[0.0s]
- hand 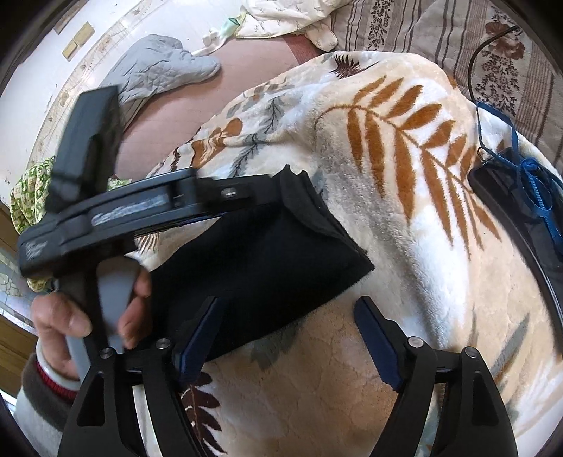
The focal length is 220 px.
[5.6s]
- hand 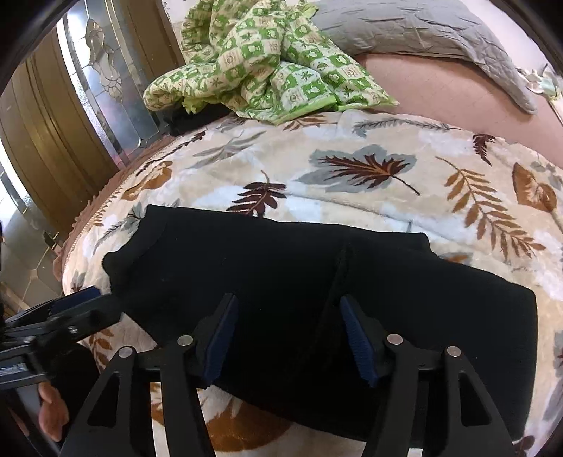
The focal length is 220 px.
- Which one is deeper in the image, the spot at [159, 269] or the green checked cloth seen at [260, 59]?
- The green checked cloth seen at [260, 59].
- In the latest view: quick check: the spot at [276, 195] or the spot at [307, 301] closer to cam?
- The spot at [307, 301].
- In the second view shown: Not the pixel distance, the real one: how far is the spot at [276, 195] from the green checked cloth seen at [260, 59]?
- 323 mm.
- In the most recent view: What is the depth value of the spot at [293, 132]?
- 345 mm.
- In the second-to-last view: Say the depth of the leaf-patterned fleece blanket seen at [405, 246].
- 99 mm.
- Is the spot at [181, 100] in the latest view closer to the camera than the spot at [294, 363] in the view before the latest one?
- No.
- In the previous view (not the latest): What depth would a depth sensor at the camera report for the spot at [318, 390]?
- 101 mm.
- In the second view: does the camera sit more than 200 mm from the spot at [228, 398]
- No.
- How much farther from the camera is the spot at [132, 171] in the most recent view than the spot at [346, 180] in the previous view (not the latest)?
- 315 mm.
